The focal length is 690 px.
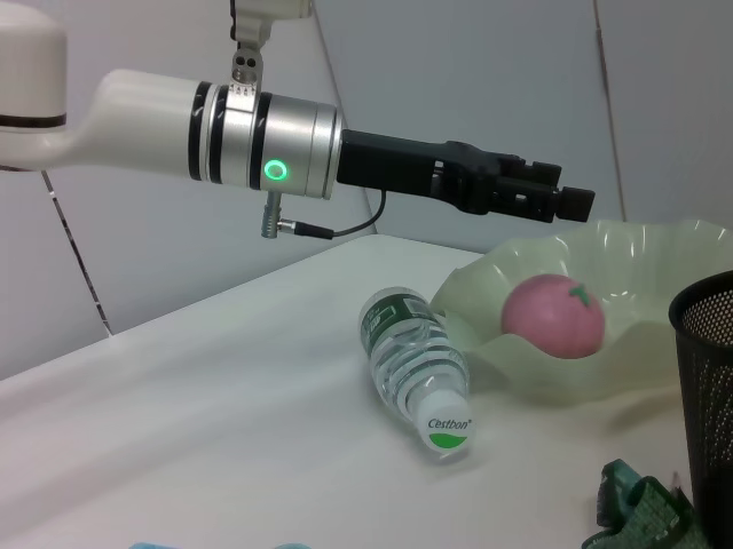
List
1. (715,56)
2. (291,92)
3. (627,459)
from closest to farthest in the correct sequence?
(627,459), (715,56), (291,92)

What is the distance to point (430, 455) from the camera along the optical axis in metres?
0.41

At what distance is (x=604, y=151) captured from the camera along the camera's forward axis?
1.849 feet

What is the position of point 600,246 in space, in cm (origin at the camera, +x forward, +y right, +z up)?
(54.5, 17.7, 2.3)

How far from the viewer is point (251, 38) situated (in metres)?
0.40

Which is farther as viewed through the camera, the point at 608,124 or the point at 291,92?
the point at 291,92

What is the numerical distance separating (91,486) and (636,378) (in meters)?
0.36

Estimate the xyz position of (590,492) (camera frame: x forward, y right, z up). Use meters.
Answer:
(0.350, 0.108, -0.109)

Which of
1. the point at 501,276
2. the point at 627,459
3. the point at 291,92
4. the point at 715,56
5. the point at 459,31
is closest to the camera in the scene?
the point at 627,459

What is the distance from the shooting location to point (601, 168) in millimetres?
571

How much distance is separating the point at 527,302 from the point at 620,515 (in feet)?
0.58

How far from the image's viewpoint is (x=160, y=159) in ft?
1.28

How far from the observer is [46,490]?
48.9 centimetres

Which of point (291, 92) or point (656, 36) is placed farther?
point (291, 92)

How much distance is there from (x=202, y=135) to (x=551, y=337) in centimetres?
24.4

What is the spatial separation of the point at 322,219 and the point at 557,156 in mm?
372

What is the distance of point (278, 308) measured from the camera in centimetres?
73.1

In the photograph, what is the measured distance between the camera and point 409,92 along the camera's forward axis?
0.75 meters

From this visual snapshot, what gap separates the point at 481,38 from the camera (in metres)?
0.63

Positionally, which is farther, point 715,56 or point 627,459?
point 715,56

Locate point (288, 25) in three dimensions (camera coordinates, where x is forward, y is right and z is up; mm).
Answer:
(834, -103, 300)

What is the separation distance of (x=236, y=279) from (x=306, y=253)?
9.7cm

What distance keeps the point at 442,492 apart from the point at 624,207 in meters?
0.30
